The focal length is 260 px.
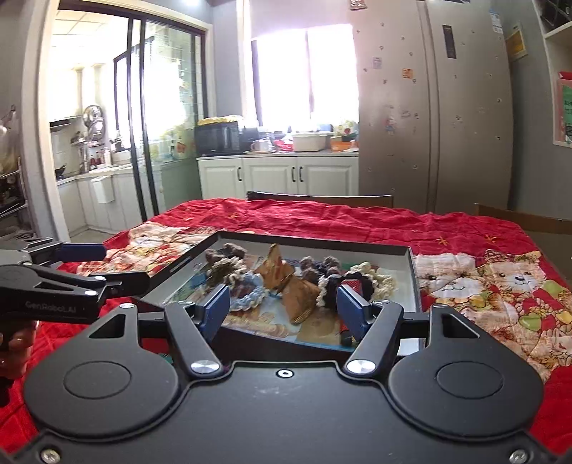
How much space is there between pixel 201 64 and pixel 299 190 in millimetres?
1593

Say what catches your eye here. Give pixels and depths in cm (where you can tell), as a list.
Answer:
- refrigerator (429, 107): 112.9 cm
- cream crocheted ring (379, 278)

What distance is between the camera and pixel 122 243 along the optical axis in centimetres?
51.5

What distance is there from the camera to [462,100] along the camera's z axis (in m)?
1.040

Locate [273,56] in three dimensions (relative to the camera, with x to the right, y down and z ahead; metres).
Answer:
(-0.094, -1.542, 2.103)

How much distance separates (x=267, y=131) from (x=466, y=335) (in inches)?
89.06

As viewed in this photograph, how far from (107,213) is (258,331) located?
3176 millimetres

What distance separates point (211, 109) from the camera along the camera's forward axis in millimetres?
2330

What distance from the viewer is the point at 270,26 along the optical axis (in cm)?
195.8

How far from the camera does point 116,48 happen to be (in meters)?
2.521

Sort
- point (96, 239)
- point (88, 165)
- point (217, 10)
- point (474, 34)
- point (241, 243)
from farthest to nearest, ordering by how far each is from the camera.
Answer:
point (88, 165)
point (96, 239)
point (217, 10)
point (474, 34)
point (241, 243)

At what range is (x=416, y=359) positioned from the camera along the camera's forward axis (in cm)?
5.4

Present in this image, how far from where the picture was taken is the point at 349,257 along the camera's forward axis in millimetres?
386

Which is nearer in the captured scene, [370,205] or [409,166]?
[370,205]

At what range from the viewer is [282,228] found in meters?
0.557

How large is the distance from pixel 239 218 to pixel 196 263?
0.234 metres

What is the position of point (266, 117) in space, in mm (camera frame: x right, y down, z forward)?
(-157, -986, 2328)

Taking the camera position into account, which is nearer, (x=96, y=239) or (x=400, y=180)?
(x=400, y=180)
